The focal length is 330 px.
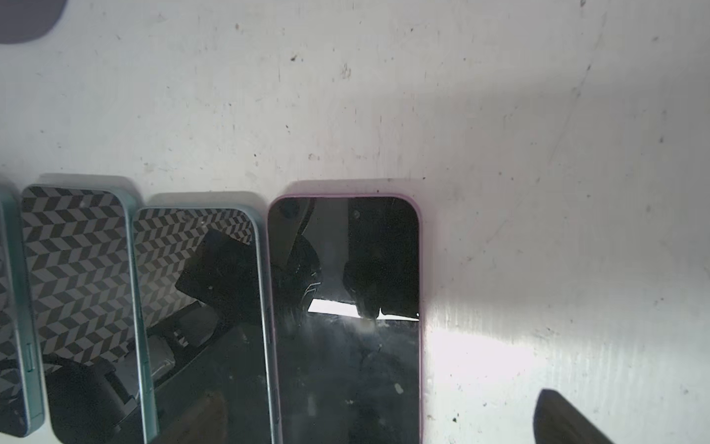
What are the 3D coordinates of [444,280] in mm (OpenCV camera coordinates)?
(40, 24, 144)

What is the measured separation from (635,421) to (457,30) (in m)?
0.167

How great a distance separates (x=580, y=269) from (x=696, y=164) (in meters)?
0.053

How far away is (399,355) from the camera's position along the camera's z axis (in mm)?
150

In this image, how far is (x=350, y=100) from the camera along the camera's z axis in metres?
0.144

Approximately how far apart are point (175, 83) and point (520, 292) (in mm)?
184

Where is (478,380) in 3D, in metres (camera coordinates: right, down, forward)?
(0.055, 0.066, 0.145)

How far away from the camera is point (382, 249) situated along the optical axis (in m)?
0.146

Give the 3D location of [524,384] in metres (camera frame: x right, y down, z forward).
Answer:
(0.074, 0.066, 0.140)

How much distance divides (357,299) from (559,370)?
0.090m

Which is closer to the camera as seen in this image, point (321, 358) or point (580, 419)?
point (580, 419)

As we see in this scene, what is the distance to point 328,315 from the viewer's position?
157mm

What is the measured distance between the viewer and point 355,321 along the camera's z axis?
15.4 centimetres

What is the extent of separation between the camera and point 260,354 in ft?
0.547

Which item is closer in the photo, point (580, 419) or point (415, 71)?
point (580, 419)

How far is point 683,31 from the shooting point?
110 mm

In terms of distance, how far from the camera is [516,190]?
13.1 cm

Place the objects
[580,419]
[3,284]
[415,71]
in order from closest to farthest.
[580,419] → [415,71] → [3,284]

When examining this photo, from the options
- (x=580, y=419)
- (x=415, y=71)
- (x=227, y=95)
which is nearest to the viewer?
(x=580, y=419)

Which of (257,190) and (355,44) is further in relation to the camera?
(257,190)

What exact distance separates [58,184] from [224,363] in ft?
0.434

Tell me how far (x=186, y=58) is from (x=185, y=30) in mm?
12

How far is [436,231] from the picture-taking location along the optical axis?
14.2 cm
